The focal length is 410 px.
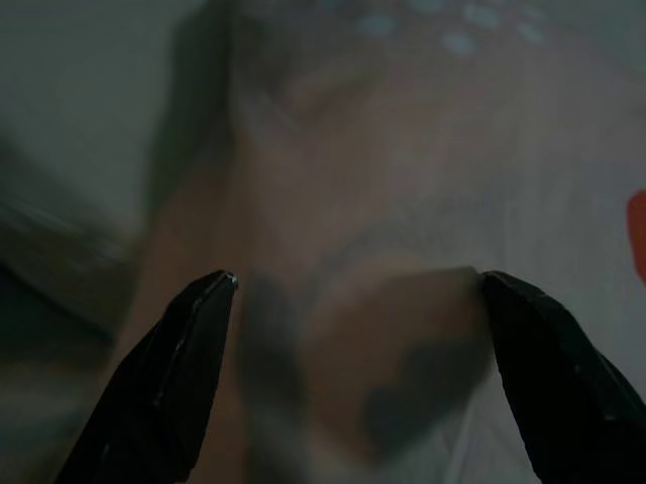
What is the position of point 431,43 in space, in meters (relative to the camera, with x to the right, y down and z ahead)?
(0.037, -0.069, 0.146)

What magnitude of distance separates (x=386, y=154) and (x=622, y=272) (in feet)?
0.263

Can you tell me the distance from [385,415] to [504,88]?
0.108 meters

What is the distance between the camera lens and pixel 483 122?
0.423 feet

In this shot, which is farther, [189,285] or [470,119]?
[470,119]

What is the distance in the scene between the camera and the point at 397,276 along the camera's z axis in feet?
0.381

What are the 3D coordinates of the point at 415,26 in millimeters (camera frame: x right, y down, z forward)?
(33, -79, 152)

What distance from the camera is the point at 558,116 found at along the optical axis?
0.438 ft

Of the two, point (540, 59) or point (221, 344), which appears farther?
point (540, 59)

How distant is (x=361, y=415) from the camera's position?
0.352ft

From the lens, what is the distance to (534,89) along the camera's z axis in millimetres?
135

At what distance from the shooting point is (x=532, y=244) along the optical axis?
0.121 meters

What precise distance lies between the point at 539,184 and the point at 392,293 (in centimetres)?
5.8

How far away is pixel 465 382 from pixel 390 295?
3.0 centimetres

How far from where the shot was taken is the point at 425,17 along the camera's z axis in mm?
153

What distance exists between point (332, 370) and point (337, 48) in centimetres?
12.4

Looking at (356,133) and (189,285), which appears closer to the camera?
(189,285)

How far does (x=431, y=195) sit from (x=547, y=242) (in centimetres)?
3.7

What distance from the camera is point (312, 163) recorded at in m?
0.136

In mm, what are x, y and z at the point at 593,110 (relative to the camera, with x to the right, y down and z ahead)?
(88, -43, 137)

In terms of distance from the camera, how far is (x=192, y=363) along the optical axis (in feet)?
0.276
